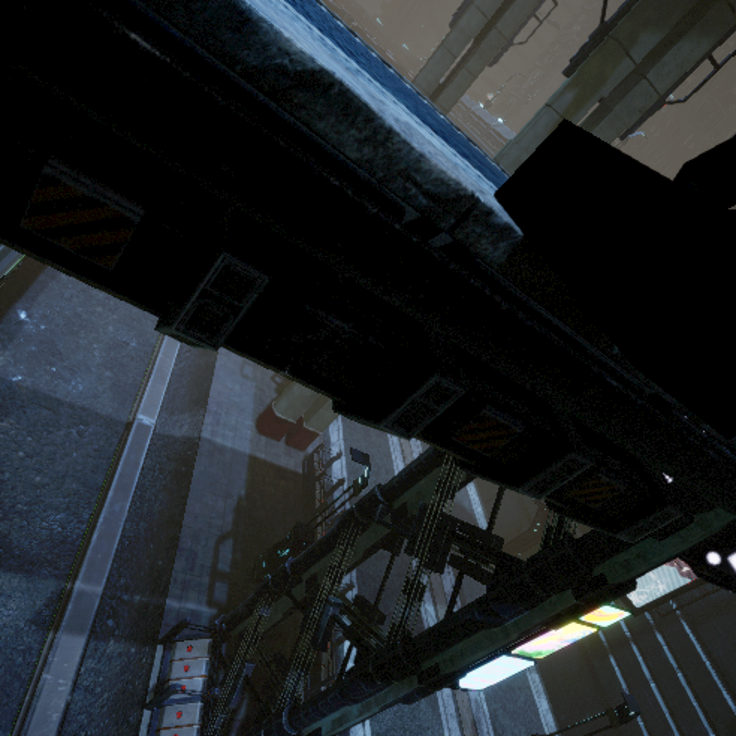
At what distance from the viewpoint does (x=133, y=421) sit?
15.1 meters

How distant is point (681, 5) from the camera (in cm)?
1000

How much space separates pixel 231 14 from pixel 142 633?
544 inches

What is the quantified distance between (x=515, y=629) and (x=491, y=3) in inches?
855

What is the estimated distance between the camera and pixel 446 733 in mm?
14935

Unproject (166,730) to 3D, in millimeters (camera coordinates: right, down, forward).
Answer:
(-4047, 7221, 10219)

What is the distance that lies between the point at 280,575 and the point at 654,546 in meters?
7.35

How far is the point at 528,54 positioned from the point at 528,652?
9039 centimetres

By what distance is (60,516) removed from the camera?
12.7 m

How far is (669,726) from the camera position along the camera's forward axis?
15.5 m

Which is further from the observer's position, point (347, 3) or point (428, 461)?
point (347, 3)

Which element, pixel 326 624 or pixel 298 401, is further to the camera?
pixel 298 401

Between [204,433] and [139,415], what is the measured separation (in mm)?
2063

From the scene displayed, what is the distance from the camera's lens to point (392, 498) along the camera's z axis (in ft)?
29.5

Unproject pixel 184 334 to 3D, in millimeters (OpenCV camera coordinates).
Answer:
(-903, -174, 2346)

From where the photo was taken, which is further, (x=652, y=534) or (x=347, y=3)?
(x=347, y=3)

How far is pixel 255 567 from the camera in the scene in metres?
13.9

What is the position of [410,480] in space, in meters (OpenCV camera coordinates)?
(0.75, 1.97, 8.71)

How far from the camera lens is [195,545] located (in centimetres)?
1346

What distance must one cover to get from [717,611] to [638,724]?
438 cm

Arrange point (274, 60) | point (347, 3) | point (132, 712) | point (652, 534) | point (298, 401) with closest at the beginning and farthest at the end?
point (274, 60) → point (652, 534) → point (132, 712) → point (298, 401) → point (347, 3)

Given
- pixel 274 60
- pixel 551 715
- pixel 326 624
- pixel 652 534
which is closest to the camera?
pixel 274 60

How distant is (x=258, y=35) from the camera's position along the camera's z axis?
0.87 meters
